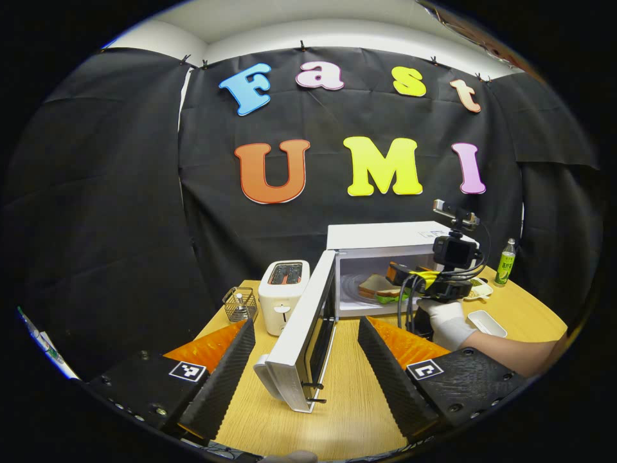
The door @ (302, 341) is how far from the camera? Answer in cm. 17.3 centimetres from the camera.
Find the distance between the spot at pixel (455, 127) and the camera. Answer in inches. It's roughly 27.2 inches from the lens.
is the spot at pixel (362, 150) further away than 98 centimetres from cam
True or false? False.
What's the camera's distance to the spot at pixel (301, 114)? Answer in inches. Roughly 29.3 inches from the viewpoint.
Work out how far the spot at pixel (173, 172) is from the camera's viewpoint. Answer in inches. Around 26.5 inches.
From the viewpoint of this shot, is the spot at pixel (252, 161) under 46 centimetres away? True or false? False.
